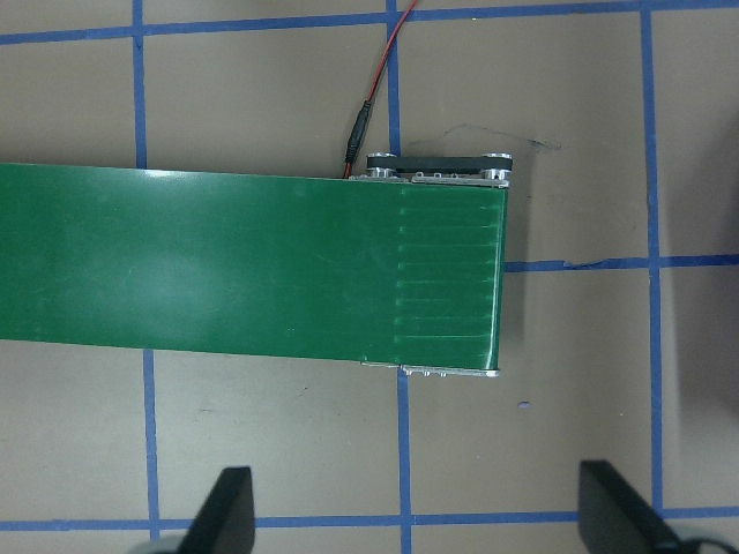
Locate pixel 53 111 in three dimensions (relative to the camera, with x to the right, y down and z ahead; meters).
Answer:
(-0.312, -0.157, 0.514)

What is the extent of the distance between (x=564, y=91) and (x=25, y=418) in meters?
0.610

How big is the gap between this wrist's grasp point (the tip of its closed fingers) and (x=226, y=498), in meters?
0.057

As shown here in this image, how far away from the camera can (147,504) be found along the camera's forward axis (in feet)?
1.716

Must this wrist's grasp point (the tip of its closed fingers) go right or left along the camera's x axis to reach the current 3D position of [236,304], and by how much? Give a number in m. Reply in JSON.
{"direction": "left", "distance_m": 0.127}

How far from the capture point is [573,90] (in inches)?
19.79

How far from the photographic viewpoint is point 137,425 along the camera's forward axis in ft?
1.709

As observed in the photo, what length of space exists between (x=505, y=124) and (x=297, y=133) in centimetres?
19.7

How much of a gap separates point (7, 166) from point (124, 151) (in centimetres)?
9.8

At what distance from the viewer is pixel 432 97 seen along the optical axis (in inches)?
19.91

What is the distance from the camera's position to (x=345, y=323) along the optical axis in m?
0.441

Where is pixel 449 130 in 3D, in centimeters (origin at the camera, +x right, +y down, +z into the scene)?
(6.9, -13.5, 50.6)

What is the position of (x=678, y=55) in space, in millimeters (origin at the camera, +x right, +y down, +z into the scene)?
(284, -205, 499)

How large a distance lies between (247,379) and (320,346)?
11.7 centimetres

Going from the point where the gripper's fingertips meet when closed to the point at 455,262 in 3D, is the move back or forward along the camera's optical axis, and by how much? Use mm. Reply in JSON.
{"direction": "forward", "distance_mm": 278}

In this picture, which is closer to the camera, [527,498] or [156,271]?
[156,271]

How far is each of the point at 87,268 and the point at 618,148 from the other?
0.488m

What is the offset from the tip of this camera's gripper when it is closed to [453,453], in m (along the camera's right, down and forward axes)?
(0.063, 0.113, 0.356)

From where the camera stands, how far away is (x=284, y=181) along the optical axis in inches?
17.35

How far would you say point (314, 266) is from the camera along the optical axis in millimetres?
442

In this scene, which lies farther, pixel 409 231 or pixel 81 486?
pixel 81 486

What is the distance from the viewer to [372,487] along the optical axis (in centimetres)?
51.8

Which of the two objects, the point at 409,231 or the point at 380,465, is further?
the point at 380,465

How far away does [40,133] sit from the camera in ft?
1.687

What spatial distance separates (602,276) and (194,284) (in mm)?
372
